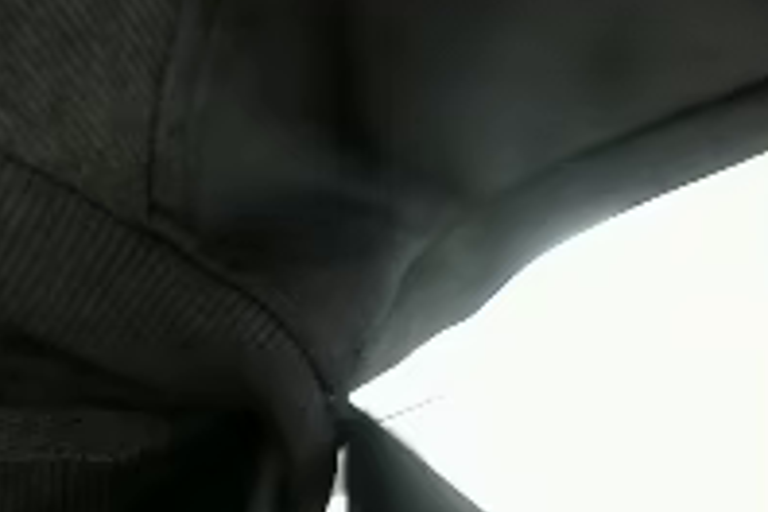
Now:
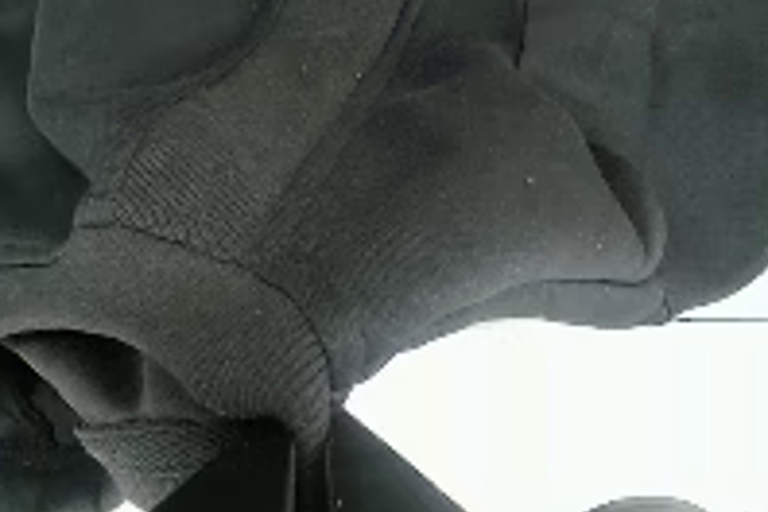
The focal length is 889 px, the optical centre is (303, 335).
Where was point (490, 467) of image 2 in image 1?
out of view
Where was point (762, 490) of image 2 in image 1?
out of view
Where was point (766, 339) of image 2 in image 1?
out of view
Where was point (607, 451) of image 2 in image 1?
out of view
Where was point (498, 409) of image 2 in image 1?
out of view
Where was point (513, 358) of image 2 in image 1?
out of view
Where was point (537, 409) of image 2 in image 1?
out of view
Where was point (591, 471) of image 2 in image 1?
out of view
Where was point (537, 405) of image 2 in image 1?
out of view
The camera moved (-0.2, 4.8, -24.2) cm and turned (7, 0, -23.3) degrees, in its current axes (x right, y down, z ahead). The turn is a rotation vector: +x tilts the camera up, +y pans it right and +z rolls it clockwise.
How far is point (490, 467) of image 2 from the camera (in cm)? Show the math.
Same point in image 1: out of view, so can't triangulate
Depth ≈ 43.6 cm
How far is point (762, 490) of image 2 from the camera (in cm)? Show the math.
Same point in image 1: out of view, so can't triangulate
Depth ≈ 43.5 cm
